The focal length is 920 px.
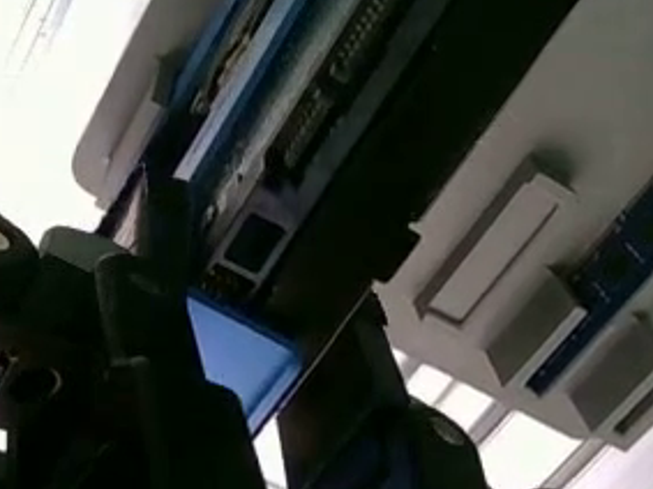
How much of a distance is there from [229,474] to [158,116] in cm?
17.5

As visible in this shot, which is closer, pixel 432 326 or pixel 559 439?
pixel 432 326

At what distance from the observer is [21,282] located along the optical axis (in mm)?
106

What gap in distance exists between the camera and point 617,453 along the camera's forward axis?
0.352m

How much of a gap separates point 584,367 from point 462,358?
1.60 inches

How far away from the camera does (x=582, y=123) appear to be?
0.927 feet

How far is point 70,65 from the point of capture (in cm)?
26.8

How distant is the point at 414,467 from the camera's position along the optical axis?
0.116m

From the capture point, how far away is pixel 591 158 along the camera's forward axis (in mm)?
288

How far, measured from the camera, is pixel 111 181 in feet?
0.876

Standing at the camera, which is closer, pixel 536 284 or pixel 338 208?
pixel 338 208

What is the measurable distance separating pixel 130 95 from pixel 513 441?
18.8 centimetres

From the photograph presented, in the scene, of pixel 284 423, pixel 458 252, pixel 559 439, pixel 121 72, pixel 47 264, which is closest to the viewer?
pixel 47 264

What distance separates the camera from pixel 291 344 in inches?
5.11

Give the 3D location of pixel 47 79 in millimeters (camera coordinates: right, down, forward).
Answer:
(-83, -50, 269)

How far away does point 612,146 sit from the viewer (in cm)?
28.7

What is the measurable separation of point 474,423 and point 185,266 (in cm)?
23.6

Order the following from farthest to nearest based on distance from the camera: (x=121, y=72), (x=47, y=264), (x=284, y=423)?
1. (x=121, y=72)
2. (x=284, y=423)
3. (x=47, y=264)

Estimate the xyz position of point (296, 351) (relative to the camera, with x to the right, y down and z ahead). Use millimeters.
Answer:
(-4, 15, 130)

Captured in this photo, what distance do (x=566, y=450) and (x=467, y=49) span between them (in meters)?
0.263

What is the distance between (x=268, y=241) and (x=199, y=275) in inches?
0.46

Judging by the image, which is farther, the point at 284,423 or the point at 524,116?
the point at 524,116

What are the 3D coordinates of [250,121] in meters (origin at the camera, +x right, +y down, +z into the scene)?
(-0.012, -0.020, 0.148)
